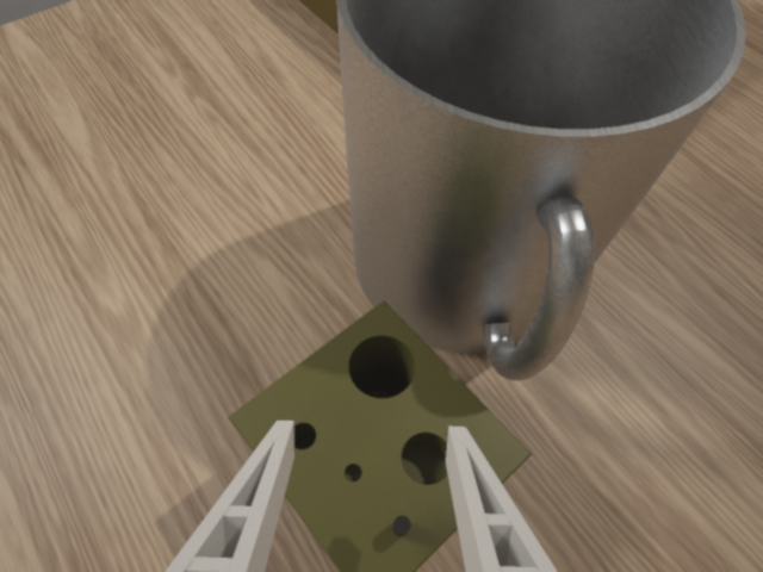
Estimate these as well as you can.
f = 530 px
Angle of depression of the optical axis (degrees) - 61 degrees
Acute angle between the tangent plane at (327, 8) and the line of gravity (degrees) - 0 degrees
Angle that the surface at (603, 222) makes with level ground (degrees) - 89 degrees
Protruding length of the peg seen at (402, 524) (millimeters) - 8 millimeters
